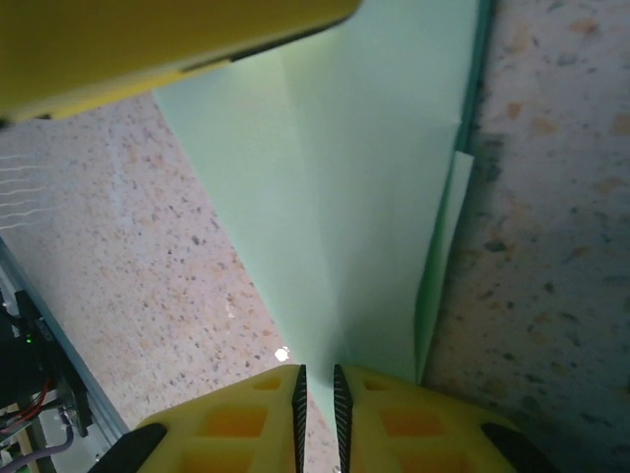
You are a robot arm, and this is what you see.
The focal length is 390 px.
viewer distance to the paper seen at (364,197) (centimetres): 8
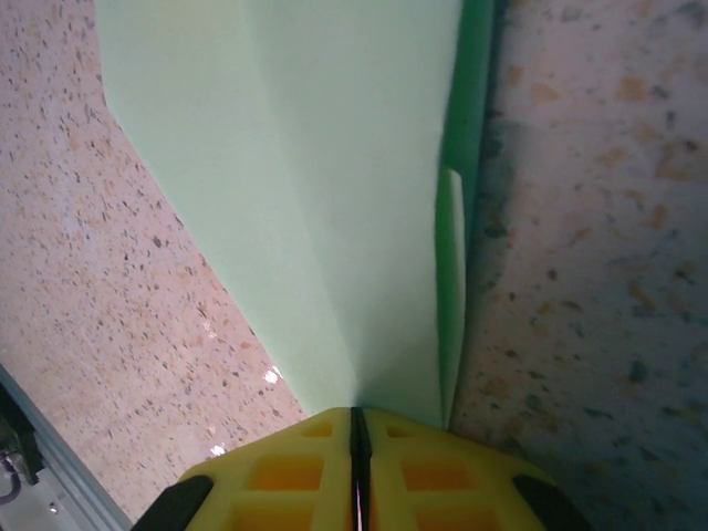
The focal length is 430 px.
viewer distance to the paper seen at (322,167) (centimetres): 8
